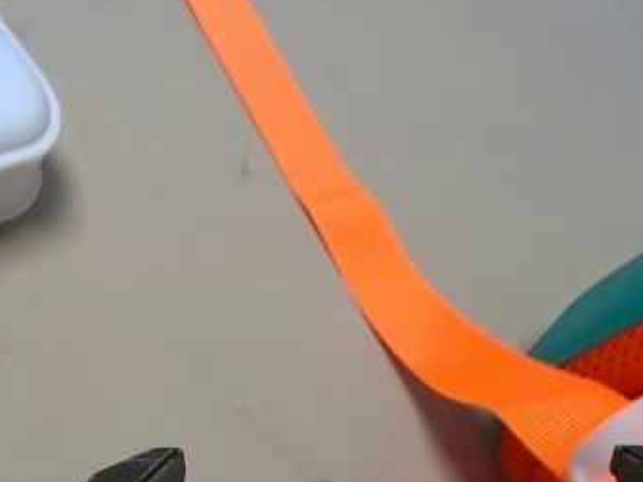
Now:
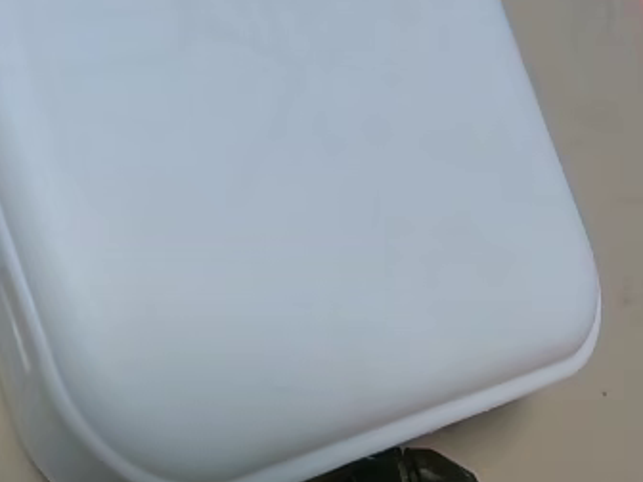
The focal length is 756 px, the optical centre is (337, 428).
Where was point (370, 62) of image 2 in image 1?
out of view
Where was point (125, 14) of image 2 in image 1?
out of view
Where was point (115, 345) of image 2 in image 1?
out of view
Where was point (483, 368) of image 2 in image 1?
out of view
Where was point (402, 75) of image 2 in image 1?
out of view
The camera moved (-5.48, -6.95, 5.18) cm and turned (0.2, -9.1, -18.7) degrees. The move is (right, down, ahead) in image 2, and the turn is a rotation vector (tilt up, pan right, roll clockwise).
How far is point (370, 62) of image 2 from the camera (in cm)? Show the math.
In image 1: out of view, so can't triangulate
Estimated depth ~ 10.6 cm
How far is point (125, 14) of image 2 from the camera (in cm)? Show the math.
In image 1: out of view, so can't triangulate
Estimated depth ~ 9.8 cm
